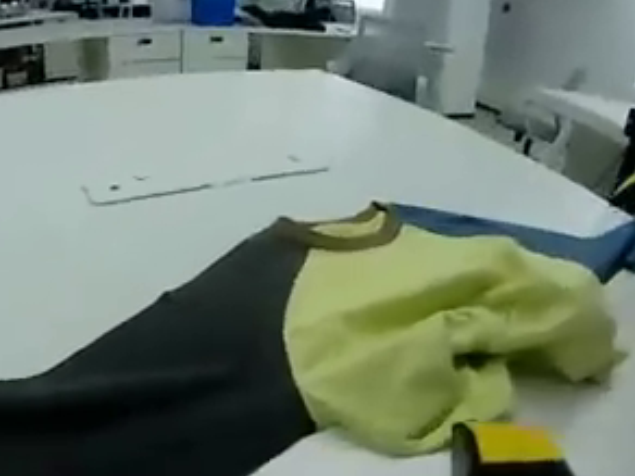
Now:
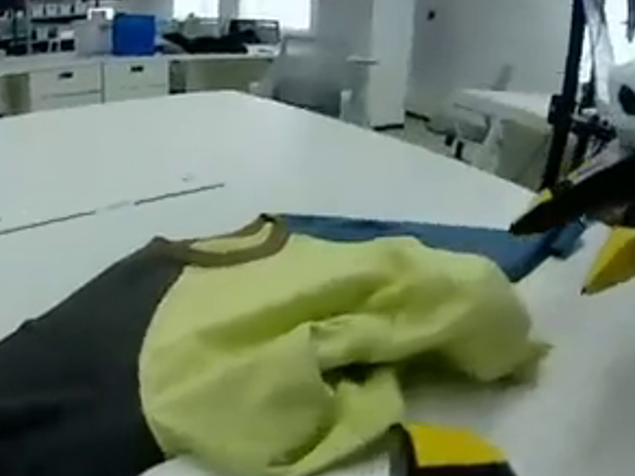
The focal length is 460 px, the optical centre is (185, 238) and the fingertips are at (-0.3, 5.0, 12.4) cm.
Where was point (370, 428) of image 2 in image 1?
[485, 412]
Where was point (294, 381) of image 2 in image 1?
[431, 365]
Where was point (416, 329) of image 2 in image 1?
[527, 326]
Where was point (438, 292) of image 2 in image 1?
[547, 294]
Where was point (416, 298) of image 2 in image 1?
[527, 298]
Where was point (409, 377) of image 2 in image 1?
[513, 369]
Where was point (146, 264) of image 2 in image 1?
[273, 243]
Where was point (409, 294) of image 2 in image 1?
[522, 293]
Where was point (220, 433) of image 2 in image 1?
[370, 408]
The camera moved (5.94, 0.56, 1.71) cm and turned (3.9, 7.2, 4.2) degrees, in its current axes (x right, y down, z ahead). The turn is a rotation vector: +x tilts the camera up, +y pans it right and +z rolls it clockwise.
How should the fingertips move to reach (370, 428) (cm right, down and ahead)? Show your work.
Same point in image 1: (485, 412)
Lens distortion: too large to triangulate
Estimated depth ≈ 19.7 cm
Right of the camera ≈ 9.0 cm
Down from the camera ≈ 9.2 cm
From the fingertips = (right, down, depth) - fingertips = (9.0, 9.2, 19.7) - (-0.3, 5.0, 12.4) = (9.3, 4.2, 7.3) cm
Is that point where the fingertips would close? no
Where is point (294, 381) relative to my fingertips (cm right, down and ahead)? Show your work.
Same point in image 1: (431, 365)
Lens distortion: too large to triangulate
Estimated depth ≈ 21.3 cm
Right of the camera ≈ 5.4 cm
Down from the camera ≈ 7.0 cm
From the fingertips = (right, down, depth) - fingertips = (5.4, 7.0, 21.3) - (-0.3, 5.0, 12.4) = (5.7, 2.0, 8.9) cm
Is that point where the fingertips would close? no
